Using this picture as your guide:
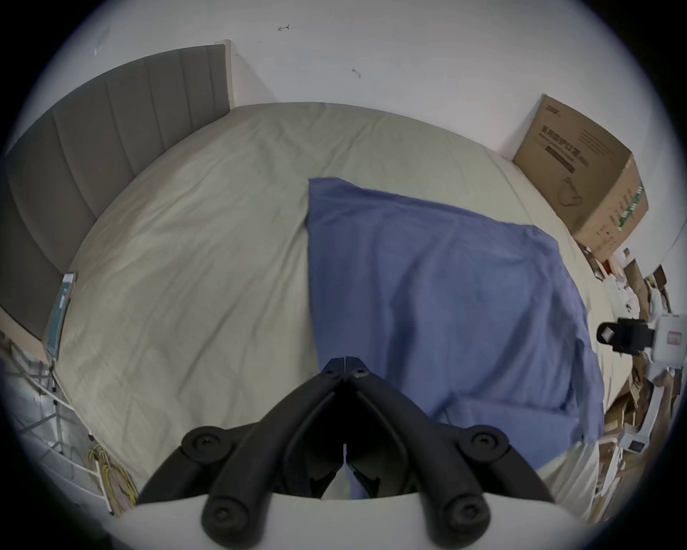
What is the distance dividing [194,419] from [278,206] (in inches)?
10.34

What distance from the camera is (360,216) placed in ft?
0.866

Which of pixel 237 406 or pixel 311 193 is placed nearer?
pixel 237 406

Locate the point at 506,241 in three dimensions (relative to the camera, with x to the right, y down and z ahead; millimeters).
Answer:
(298, -64, 294)

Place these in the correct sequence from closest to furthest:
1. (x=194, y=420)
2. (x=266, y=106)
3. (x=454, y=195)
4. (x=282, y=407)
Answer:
(x=282, y=407) < (x=194, y=420) < (x=454, y=195) < (x=266, y=106)

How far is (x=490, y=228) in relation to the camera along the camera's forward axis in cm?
30.3

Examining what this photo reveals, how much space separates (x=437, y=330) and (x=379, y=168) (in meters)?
0.306

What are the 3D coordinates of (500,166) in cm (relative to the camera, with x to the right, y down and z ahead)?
(64.1, -44.7, 59.0)

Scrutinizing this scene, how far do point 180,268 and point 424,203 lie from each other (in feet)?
1.182

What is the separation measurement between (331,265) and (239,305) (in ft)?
0.339

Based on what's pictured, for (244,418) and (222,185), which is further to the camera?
(222,185)

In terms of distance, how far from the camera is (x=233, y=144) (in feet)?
1.230

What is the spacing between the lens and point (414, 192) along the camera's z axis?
0.319 metres

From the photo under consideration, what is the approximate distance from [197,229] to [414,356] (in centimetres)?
29.5

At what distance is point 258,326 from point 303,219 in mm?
143

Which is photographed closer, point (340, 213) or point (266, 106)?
point (340, 213)

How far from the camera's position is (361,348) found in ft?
0.564

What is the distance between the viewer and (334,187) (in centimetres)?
29.4

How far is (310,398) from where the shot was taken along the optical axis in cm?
7.0

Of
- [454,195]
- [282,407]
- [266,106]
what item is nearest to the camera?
[282,407]

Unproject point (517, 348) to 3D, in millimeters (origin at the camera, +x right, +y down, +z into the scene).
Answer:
(213, 88, 179)

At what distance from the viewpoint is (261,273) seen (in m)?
0.200

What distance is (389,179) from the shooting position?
33.0cm
